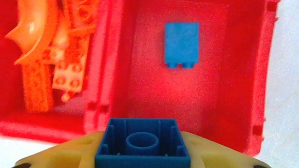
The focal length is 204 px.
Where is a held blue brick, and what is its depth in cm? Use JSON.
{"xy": [143, 150], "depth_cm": 7.6}
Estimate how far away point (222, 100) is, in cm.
20.2
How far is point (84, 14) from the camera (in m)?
0.191
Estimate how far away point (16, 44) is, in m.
0.213
